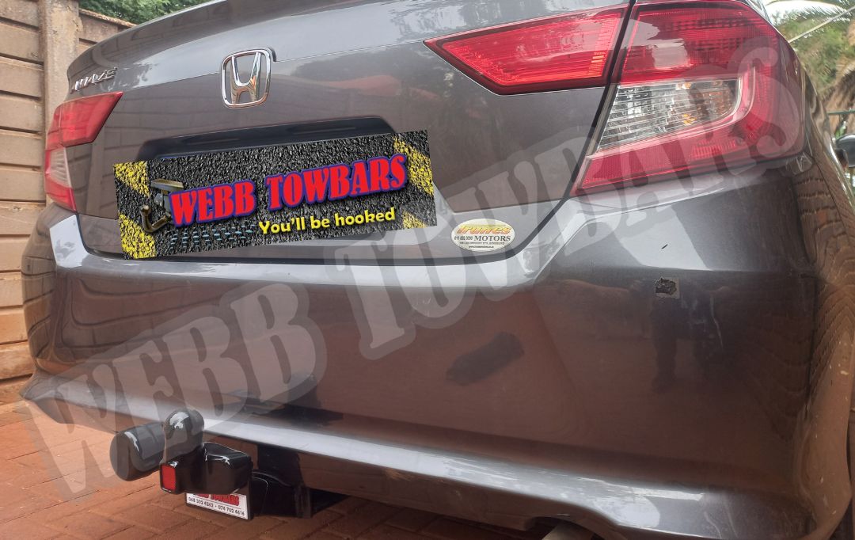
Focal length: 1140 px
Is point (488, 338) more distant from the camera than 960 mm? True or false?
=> true
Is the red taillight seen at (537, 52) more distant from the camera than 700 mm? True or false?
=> true
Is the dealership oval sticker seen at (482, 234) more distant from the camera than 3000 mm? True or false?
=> false
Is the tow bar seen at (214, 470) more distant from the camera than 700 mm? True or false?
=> true
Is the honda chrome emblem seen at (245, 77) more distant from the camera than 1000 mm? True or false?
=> true
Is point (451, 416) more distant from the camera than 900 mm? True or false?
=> true
